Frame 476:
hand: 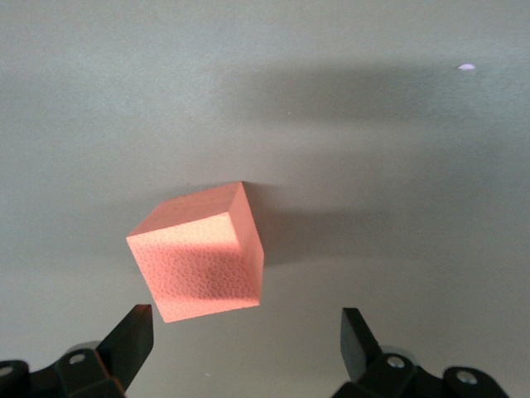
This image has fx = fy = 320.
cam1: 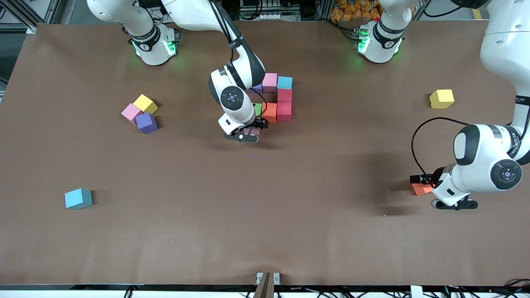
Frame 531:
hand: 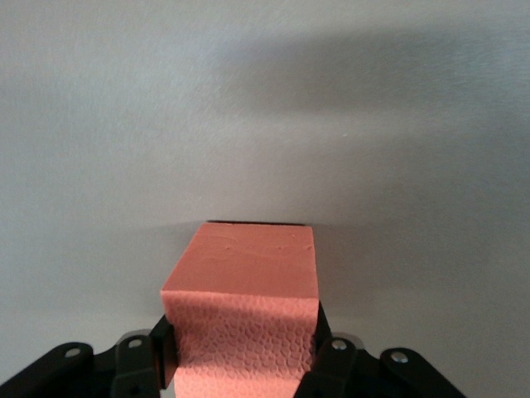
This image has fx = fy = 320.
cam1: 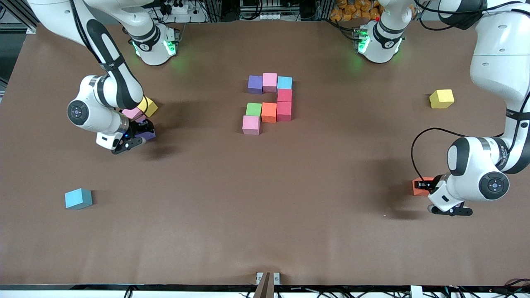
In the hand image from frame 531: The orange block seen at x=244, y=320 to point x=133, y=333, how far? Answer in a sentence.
As the crow flies, the orange block seen at x=244, y=320 to point x=133, y=333 is 4.9 inches.

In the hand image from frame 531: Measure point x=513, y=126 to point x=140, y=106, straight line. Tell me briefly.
The distance separating point x=513, y=126 and point x=140, y=106 is roughly 7.2 inches.

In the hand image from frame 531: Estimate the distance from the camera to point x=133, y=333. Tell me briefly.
Measured from the camera, point x=133, y=333 is 8.5 inches away.

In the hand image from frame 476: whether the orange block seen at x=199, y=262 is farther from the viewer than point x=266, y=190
No.

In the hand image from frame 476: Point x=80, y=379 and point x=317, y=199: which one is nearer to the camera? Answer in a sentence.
For point x=80, y=379 versus point x=317, y=199, closer to the camera is point x=80, y=379.

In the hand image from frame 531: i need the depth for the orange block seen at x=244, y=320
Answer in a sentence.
The distance between the camera and the orange block seen at x=244, y=320 comes out to 5.1 inches.

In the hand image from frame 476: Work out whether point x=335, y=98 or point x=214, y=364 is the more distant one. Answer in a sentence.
When point x=335, y=98 and point x=214, y=364 are compared by camera distance, the farther is point x=214, y=364.

